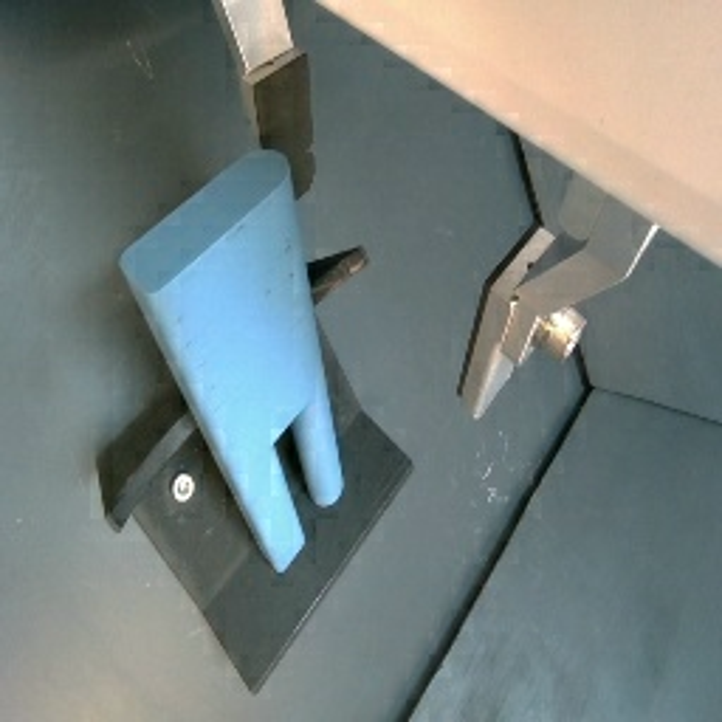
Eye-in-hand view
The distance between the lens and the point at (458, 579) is 32.6 centimeters.
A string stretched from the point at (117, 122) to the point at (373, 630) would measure 26.0 centimeters.
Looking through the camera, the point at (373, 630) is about 28.5 centimeters away.
